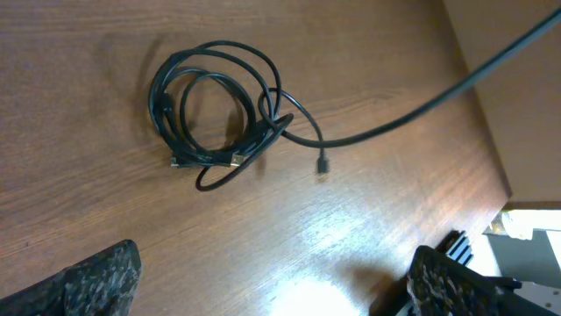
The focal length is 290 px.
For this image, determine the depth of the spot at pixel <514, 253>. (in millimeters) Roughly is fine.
About 2259 mm.

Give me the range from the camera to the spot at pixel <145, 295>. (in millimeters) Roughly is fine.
About 287 mm.

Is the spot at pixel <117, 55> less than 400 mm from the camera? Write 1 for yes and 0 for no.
1

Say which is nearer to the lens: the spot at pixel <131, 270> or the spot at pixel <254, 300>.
The spot at pixel <131, 270>.

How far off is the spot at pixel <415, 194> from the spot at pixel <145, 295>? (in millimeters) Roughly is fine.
About 497 mm.

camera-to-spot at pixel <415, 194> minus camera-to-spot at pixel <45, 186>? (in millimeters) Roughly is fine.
About 305 mm.

